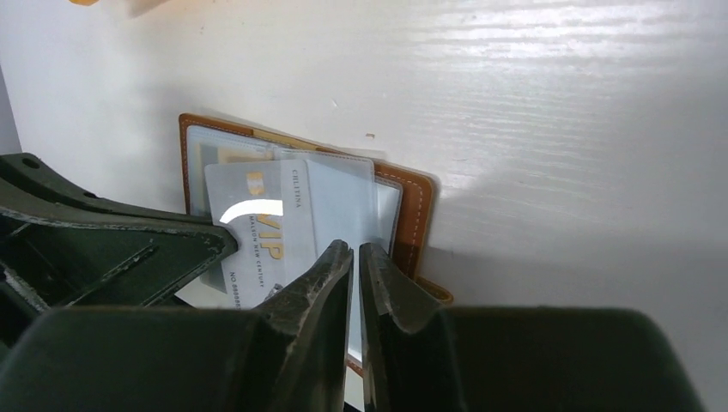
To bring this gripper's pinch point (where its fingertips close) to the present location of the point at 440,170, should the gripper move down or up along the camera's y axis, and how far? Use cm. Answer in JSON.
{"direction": "up", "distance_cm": 3.1}

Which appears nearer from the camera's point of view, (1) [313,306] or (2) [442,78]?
(1) [313,306]

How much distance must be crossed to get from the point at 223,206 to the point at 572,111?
0.551 ft

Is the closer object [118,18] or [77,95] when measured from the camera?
[118,18]

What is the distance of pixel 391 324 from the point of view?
0.068 metres

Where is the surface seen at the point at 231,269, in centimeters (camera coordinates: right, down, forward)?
(-7.3, 3.7, 20.7)

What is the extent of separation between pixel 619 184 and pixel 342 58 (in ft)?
0.358

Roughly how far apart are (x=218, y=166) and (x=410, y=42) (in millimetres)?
123

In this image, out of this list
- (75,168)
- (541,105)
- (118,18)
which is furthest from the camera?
(75,168)

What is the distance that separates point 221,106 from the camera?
20.9 cm

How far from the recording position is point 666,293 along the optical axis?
10.4 centimetres

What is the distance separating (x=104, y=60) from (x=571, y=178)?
1.093 ft

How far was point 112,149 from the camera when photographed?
1.037 feet

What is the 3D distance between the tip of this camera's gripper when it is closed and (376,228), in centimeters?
1.3

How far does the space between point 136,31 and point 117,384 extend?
11.32 inches

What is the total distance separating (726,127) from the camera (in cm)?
9.0

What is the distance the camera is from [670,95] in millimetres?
94

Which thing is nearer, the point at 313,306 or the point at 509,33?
the point at 313,306

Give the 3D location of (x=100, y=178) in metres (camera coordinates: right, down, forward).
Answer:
(-0.246, -0.024, 0.347)

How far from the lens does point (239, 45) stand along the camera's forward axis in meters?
0.189

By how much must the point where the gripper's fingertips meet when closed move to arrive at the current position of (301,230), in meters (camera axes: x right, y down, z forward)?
(-0.026, -0.006, 0.028)

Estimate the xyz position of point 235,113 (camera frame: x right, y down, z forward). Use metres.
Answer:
(-0.069, -0.050, 0.203)

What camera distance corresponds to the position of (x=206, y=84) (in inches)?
8.39

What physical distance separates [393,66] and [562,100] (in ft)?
0.199

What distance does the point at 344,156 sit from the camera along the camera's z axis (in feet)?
0.527

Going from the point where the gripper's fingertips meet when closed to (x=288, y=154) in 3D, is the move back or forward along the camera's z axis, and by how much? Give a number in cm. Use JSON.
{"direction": "forward", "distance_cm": 2.7}

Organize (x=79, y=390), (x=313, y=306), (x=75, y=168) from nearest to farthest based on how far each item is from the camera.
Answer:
(x=79, y=390) < (x=313, y=306) < (x=75, y=168)
